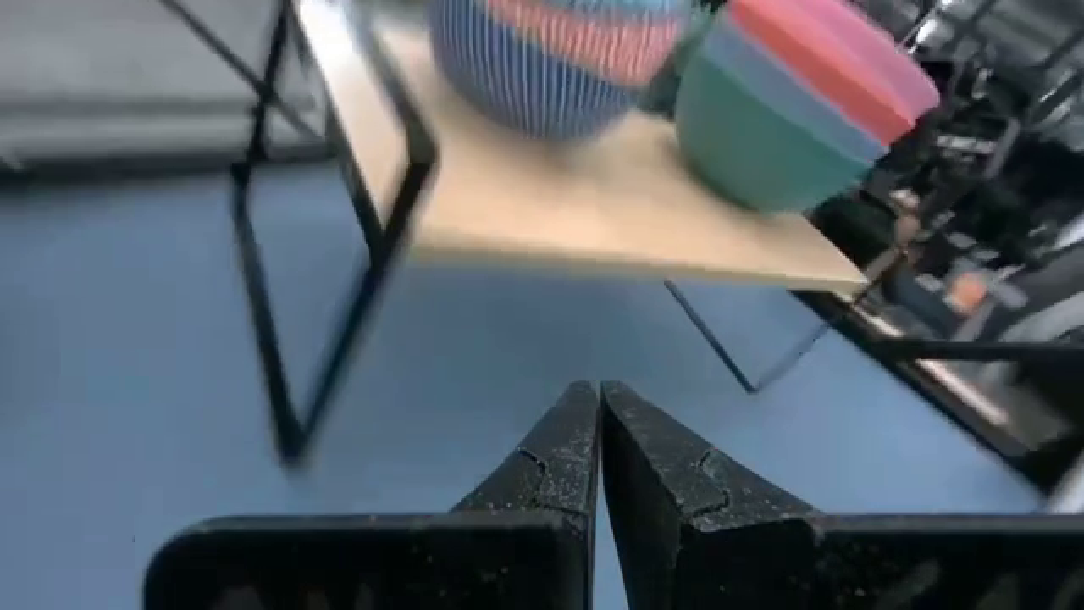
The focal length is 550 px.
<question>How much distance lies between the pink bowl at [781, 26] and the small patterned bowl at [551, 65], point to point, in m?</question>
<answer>0.16 m</answer>
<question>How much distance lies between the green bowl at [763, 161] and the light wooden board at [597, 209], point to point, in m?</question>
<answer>0.14 m</answer>
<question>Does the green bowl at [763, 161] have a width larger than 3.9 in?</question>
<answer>no</answer>
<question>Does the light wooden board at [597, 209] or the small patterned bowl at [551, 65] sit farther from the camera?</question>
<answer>the light wooden board</answer>
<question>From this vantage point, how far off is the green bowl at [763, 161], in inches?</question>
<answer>14 in</answer>
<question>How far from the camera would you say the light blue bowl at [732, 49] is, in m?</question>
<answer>0.32 m</answer>
